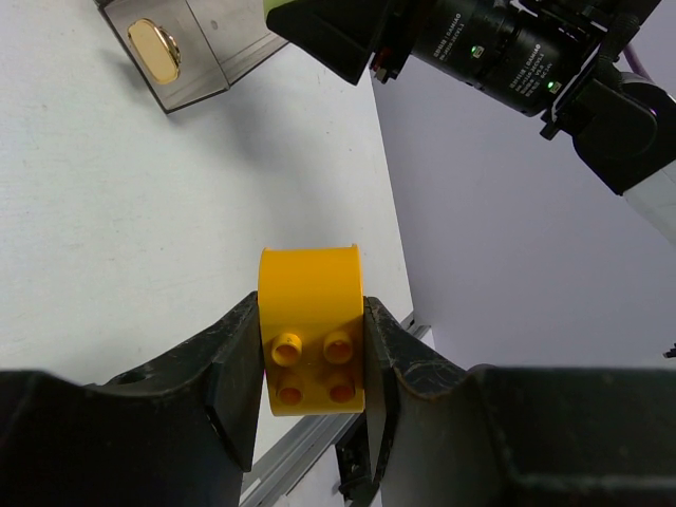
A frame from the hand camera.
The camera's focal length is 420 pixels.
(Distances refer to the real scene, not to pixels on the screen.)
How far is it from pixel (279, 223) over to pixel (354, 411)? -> 301 millimetres
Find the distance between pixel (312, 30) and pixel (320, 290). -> 226 millimetres
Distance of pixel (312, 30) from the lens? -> 282 millimetres
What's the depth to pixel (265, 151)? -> 418 millimetres
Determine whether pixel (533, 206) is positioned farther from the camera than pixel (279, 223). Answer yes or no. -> yes
